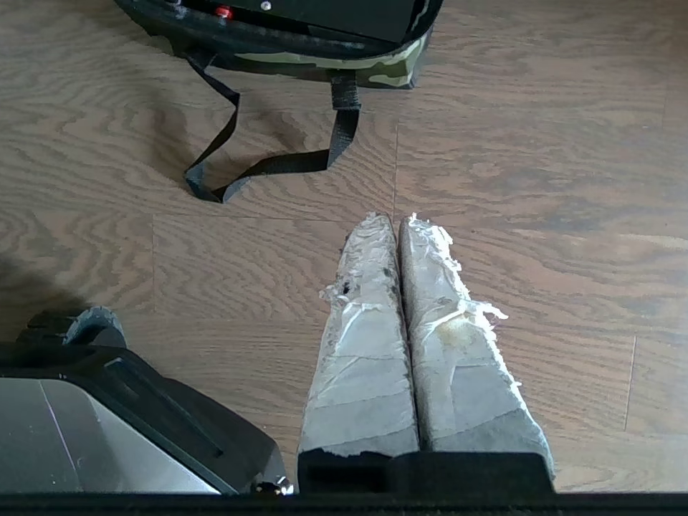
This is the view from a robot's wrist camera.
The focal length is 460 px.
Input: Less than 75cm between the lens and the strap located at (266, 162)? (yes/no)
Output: Yes.
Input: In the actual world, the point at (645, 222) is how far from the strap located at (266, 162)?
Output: About 0.473m.
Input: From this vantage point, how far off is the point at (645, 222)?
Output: About 0.555m.
